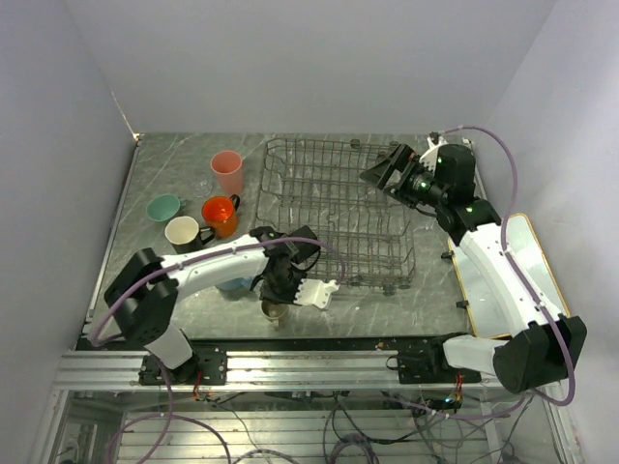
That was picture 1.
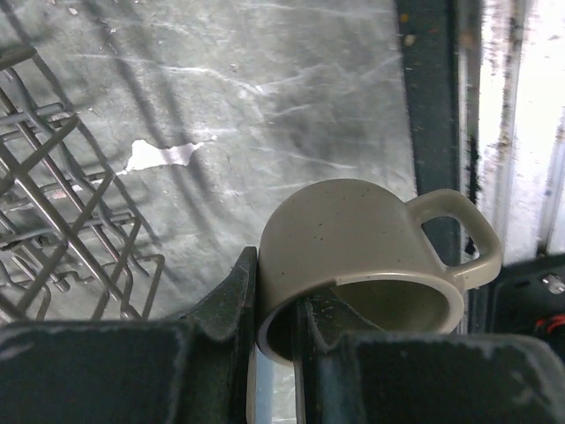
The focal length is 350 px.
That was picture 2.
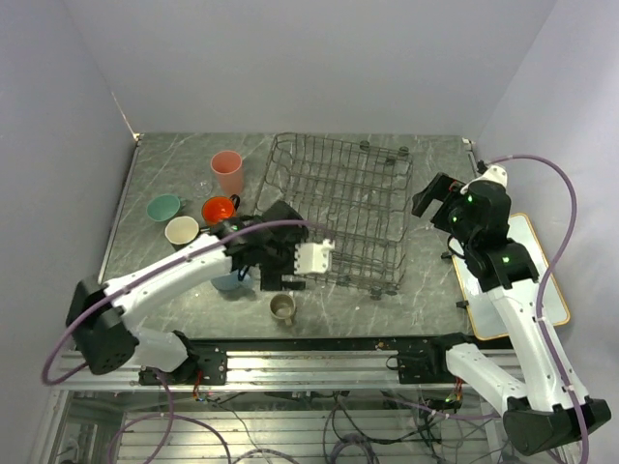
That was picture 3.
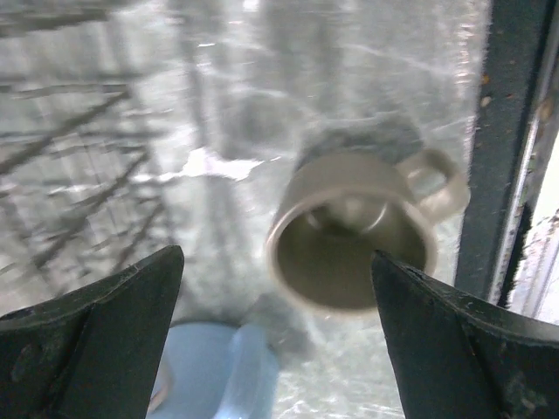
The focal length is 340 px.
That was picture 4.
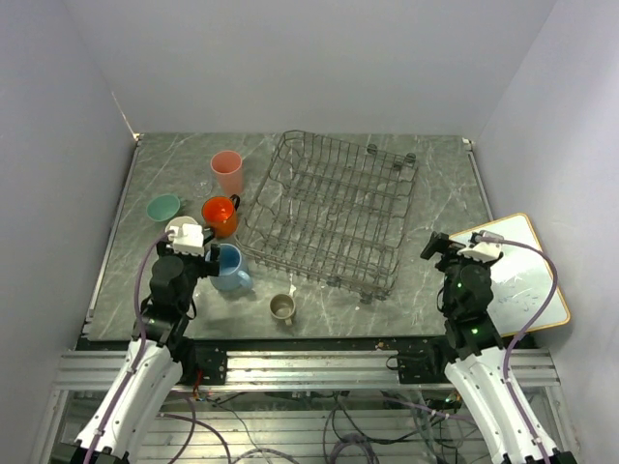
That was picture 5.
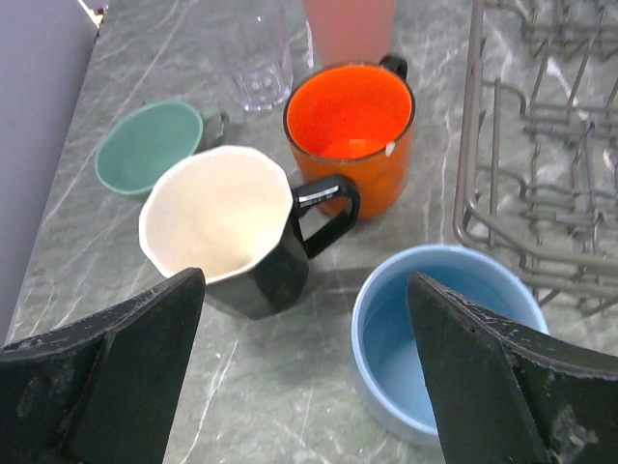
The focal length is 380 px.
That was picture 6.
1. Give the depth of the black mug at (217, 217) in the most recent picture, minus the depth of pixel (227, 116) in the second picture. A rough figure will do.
8 centimetres
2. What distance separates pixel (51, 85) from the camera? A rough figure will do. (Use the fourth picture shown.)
16 centimetres
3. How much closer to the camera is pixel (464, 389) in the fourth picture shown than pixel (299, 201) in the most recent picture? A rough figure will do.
14 centimetres
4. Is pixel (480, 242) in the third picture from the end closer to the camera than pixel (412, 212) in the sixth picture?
Yes
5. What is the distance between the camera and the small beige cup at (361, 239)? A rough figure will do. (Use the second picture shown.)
10 centimetres
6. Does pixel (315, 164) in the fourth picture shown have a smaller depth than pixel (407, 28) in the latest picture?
Yes
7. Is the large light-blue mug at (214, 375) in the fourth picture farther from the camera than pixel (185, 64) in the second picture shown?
Yes
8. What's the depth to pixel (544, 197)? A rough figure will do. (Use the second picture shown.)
20 centimetres
